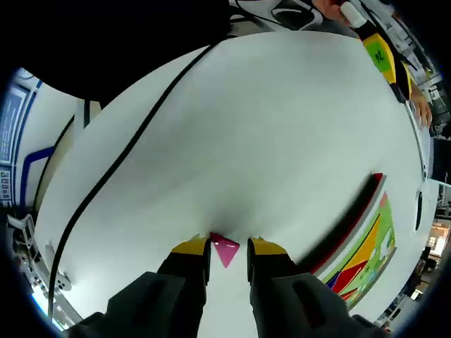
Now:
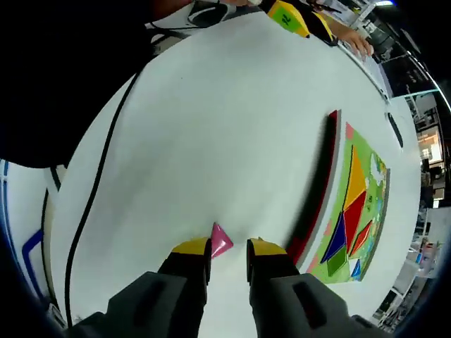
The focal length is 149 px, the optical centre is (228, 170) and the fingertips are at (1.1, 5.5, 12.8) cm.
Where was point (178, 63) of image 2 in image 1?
[254, 54]
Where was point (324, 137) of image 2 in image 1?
[359, 194]
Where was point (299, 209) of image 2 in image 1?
[309, 248]
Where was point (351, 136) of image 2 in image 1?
[383, 206]
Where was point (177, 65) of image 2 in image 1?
[252, 55]
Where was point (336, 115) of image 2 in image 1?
[379, 180]
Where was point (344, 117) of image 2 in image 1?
[385, 186]
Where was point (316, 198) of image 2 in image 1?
[327, 247]
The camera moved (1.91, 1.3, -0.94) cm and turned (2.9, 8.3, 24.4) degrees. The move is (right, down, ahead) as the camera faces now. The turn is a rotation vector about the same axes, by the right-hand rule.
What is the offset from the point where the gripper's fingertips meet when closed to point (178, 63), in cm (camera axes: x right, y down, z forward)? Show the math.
Match in image 1: (254, 54)
Lens distortion: too large to triangulate
Depth by eye ≈ 15.1 cm
Right of the camera ≈ -6.6 cm
Down from the camera ≈ -14.1 cm
From the fingertips = (right, down, depth) − fingertips = (-6.6, -14.1, 15.1) − (1.1, 5.5, 12.8) = (-7.7, -19.6, 2.3) cm
If I closed now, would that point be between the fingertips? no
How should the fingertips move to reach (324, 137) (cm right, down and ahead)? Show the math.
Match in image 1: (359, 194)
Lens distortion: too large to triangulate
Depth by eye ≈ 16.3 cm
Right of the camera ≈ 12.6 cm
Down from the camera ≈ -4.3 cm
From the fingertips = (right, down, depth) − fingertips = (12.6, -4.3, 16.3) − (1.1, 5.5, 12.8) = (11.5, -9.8, 3.5) cm
If I closed now, would that point be between the fingertips? no
